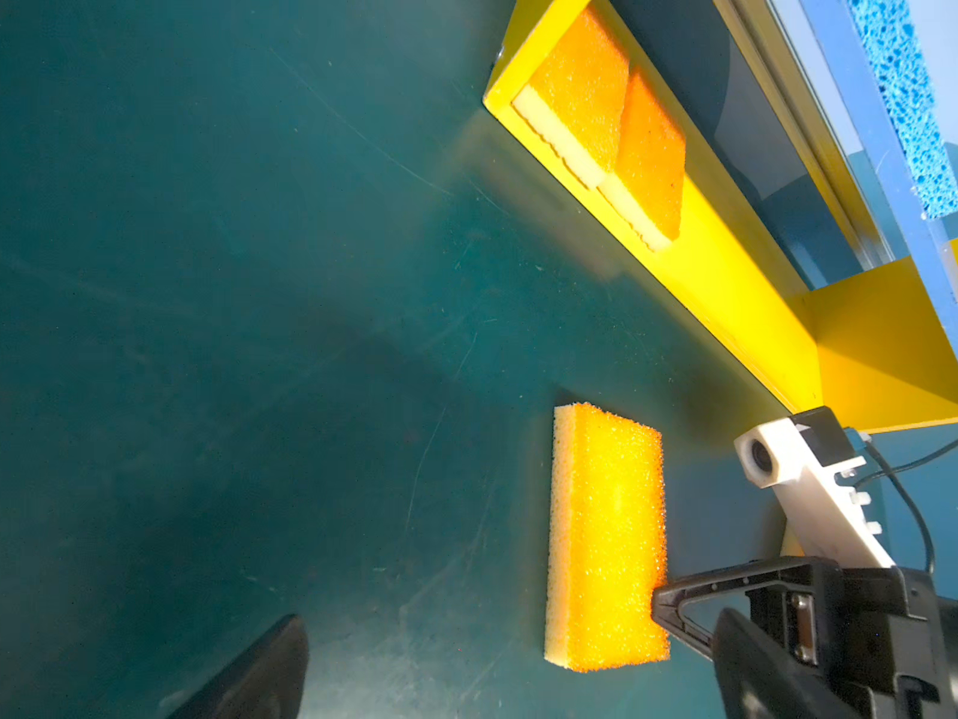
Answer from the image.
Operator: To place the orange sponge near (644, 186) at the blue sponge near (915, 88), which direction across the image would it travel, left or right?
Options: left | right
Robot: right
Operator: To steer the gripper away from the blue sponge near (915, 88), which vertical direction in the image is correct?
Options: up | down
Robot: down
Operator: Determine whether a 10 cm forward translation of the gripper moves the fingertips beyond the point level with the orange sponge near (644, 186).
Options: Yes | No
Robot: No
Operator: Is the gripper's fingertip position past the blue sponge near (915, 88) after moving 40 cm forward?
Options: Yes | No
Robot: Yes
